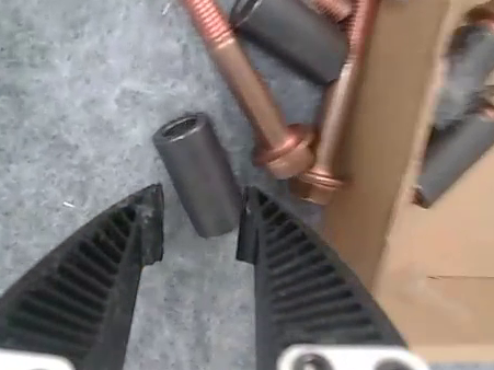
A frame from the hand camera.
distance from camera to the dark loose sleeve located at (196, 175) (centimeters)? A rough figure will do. 15
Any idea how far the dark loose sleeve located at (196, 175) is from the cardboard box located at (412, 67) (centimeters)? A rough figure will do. 7
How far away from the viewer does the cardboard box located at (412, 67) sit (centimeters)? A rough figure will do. 14
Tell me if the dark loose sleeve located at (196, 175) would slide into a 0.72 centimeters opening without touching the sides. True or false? false
